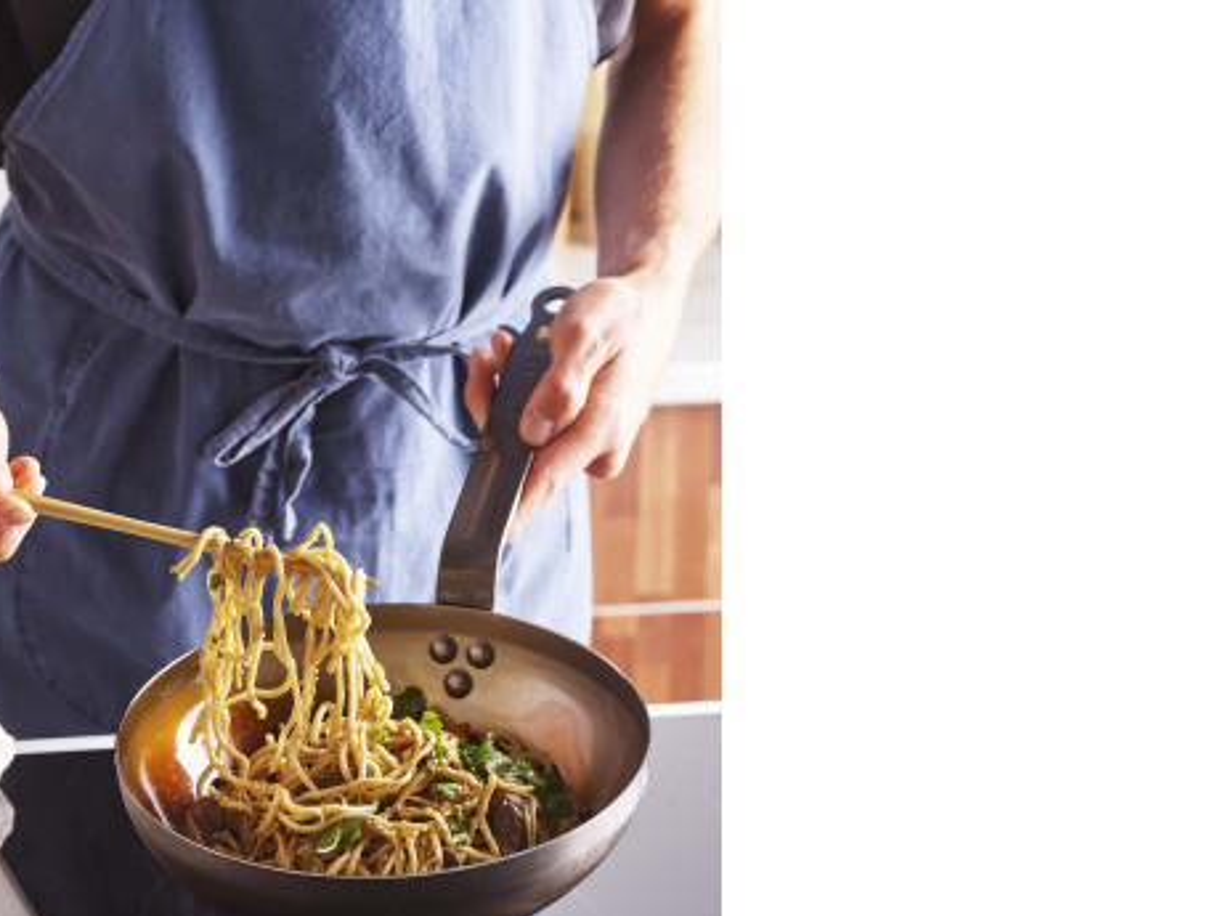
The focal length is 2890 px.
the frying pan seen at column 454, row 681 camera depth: 1527 millimeters.
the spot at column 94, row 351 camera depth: 1735 millimeters.
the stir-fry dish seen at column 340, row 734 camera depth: 1481 millimeters.
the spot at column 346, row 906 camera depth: 1287 millimeters.
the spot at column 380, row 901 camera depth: 1283 millimeters.
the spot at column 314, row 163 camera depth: 1641 millimeters.
